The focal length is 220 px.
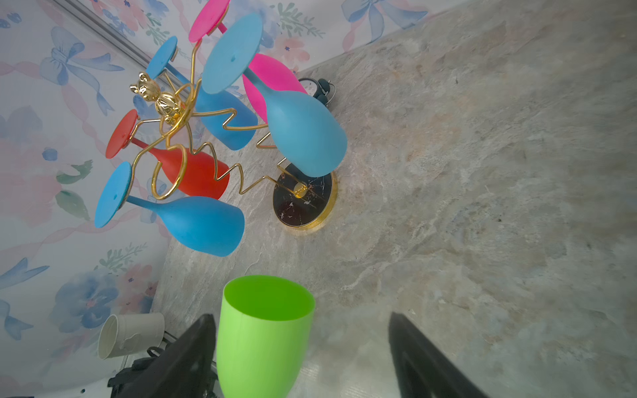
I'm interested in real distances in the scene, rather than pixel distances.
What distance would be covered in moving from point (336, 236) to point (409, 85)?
0.313m

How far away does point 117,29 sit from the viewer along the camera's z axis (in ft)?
2.125

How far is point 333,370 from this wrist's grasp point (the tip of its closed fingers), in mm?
338

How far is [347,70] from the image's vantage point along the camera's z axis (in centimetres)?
53.8

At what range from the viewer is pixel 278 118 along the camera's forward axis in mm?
244

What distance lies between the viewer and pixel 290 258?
1.526 feet

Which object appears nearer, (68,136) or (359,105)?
(359,105)

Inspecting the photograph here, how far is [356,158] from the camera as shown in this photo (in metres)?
0.452

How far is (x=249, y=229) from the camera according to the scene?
21.94 inches

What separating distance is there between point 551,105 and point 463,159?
0.119 meters

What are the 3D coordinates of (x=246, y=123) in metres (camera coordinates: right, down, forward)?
(-0.100, -0.130, 0.408)

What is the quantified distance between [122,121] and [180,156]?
0.087m

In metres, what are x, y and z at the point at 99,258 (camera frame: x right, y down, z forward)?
(-0.571, 0.157, 0.632)

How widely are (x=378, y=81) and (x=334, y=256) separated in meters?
0.357

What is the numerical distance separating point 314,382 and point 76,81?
889mm

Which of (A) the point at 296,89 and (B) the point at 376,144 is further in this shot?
(B) the point at 376,144

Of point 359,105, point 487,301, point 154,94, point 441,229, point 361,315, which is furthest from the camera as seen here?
point 359,105

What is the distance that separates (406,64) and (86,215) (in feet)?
2.850

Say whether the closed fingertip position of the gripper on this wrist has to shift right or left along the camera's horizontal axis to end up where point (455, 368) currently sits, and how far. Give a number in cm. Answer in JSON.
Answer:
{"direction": "right", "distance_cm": 4.3}

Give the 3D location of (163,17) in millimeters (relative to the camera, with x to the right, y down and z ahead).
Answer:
(-364, -451, 588)

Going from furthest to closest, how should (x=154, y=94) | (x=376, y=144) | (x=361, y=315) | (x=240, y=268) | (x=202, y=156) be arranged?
1. (x=240, y=268)
2. (x=376, y=144)
3. (x=202, y=156)
4. (x=361, y=315)
5. (x=154, y=94)

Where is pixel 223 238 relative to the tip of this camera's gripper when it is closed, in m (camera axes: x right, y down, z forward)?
(-0.116, 0.005, 0.239)

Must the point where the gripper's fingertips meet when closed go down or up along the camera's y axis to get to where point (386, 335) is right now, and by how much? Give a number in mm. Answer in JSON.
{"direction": "down", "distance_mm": 140}

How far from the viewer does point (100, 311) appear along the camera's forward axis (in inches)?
25.00

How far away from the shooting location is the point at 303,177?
0.484m

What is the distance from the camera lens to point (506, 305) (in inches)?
10.74

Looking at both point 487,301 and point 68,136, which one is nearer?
point 487,301
